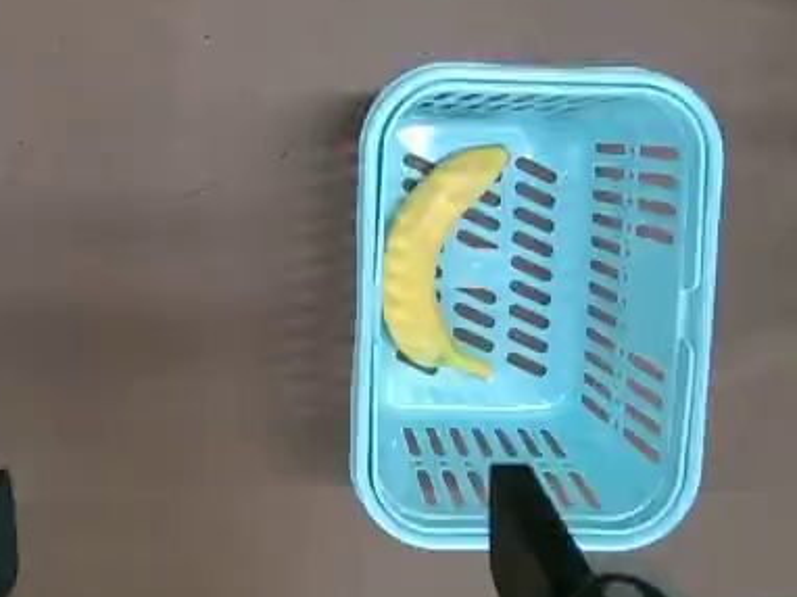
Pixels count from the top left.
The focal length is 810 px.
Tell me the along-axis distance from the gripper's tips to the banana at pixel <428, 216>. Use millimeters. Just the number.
404
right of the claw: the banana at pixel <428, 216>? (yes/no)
yes
